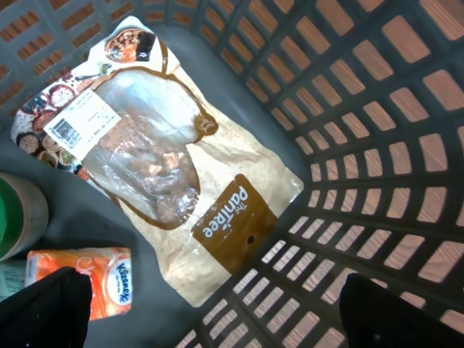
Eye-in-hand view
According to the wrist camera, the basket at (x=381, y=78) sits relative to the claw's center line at 42 millimeters up.
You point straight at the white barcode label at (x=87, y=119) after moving 99 millimeters to the left and 1 millimeter up.
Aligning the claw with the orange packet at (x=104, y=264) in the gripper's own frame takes 83 millimeters to the left and 99 millimeters down.
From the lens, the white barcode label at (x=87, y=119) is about 252 millimeters away.
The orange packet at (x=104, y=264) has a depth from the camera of 245 millimeters.
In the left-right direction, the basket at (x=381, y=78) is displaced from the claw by 101 millimeters to the right.
